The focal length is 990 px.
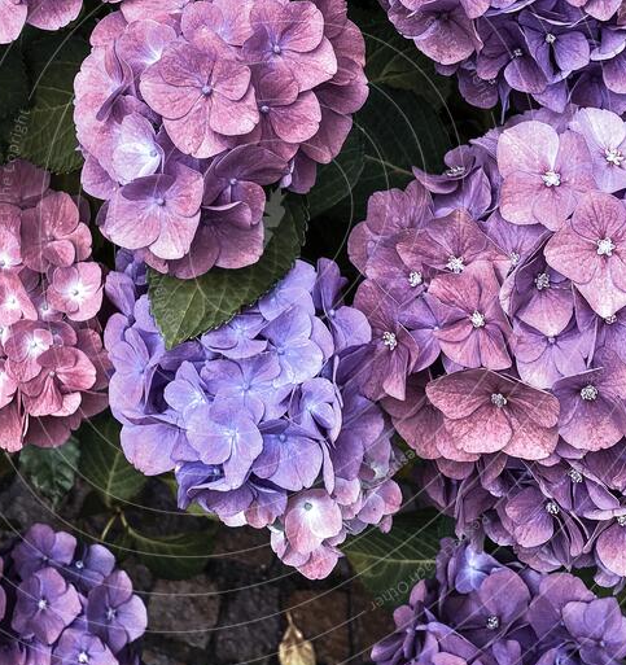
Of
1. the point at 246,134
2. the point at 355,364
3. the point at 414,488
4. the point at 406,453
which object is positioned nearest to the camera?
the point at 246,134

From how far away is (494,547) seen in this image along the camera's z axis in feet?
3.01

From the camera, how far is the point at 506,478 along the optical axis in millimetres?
713

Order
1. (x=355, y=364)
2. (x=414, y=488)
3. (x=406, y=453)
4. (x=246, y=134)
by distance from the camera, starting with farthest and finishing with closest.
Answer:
(x=414, y=488)
(x=406, y=453)
(x=355, y=364)
(x=246, y=134)

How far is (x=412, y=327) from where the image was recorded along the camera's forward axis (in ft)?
2.14

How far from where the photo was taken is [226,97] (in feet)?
1.80

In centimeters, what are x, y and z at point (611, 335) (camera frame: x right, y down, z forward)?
(18, 0, 60)

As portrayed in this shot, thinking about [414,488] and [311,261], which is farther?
[414,488]

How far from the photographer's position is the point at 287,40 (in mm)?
582

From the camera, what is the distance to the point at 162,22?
583mm

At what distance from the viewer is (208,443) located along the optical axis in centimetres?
62

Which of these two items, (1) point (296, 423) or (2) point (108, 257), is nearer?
(1) point (296, 423)

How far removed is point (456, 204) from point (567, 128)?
0.29 feet

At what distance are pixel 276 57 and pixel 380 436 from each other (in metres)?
0.27

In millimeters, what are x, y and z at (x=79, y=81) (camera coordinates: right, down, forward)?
(-144, -155, 596)

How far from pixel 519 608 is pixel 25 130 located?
56cm

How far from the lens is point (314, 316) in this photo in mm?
658

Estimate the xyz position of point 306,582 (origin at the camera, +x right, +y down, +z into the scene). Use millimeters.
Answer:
(-9, 327, 1329)

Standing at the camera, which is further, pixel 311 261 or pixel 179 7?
pixel 311 261

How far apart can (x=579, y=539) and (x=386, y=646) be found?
0.80 feet

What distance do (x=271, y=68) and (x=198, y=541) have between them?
632 millimetres

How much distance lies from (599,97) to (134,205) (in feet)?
1.14

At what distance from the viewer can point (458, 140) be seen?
0.86m
